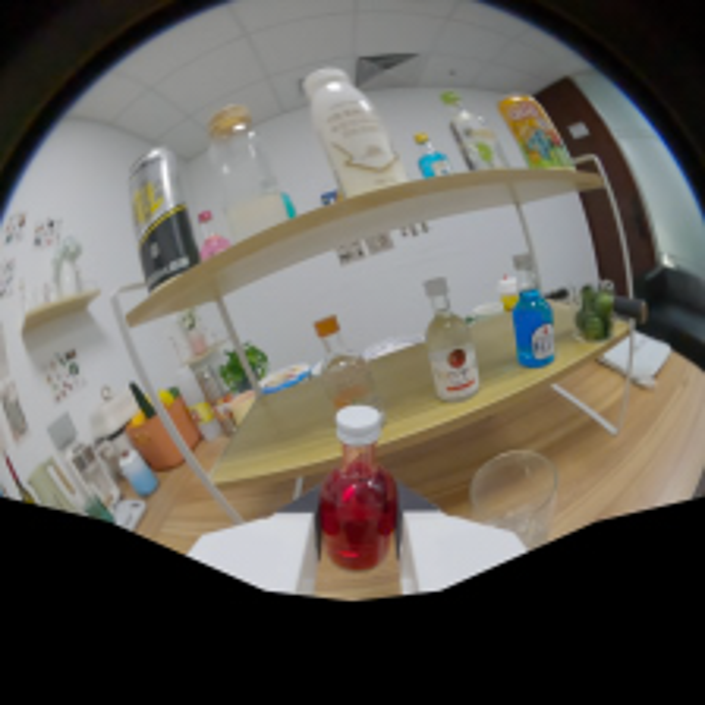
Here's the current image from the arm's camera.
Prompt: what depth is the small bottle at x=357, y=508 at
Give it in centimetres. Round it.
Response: approx. 9cm

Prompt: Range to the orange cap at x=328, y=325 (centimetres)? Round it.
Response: approx. 20cm

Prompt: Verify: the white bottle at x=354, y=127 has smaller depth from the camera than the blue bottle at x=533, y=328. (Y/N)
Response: Y

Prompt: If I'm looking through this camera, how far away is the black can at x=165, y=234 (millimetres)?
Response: approx. 162mm

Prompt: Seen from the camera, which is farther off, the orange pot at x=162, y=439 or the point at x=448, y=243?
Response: the point at x=448, y=243

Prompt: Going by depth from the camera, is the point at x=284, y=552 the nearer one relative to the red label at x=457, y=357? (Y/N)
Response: Y

